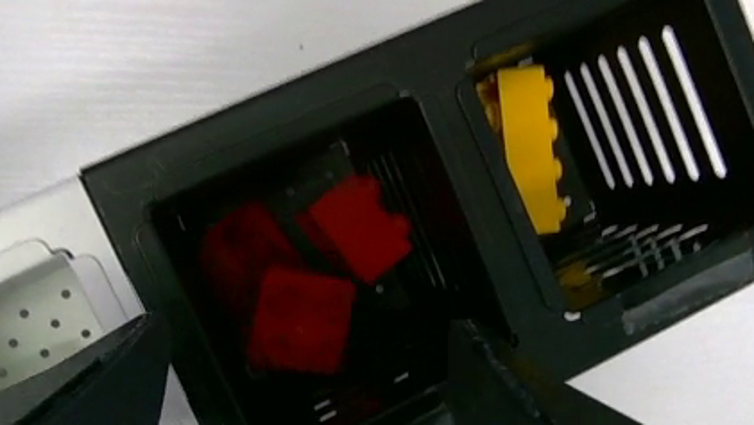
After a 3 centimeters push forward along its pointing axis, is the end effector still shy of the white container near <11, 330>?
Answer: yes
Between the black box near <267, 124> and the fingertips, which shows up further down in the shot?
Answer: The fingertips are further down in the shot.
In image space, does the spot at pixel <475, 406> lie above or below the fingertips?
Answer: The spot at pixel <475, 406> appears below the fingertips in the frame.
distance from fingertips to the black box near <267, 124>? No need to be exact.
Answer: The distance separating the black box near <267, 124> from the fingertips is 6 centimeters.
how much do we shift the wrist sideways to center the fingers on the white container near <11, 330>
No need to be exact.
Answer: I need to move sideways to line up with the white container near <11, 330>, and the move is 12 centimeters left.
